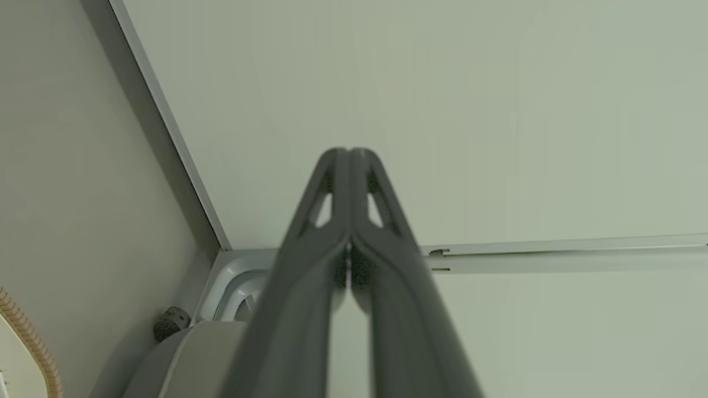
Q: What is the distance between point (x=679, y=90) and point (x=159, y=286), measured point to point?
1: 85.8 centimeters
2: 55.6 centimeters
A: 1: 85.8 centimeters
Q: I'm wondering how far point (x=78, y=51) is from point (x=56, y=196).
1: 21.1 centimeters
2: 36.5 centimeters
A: 1: 21.1 centimeters
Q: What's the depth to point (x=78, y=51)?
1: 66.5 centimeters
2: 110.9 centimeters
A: 1: 66.5 centimeters
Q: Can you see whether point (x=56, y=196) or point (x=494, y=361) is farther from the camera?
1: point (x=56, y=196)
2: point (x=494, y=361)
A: 2: point (x=494, y=361)
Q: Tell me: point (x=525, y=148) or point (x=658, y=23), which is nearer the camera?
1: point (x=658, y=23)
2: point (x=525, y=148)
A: 1: point (x=658, y=23)
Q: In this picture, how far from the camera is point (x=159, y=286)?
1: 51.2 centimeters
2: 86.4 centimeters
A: 2: 86.4 centimeters
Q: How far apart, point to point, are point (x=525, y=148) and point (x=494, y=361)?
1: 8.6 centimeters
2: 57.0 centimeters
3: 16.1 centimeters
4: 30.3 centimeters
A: 2: 57.0 centimeters
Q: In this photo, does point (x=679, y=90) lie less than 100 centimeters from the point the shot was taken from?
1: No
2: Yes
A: 2: Yes
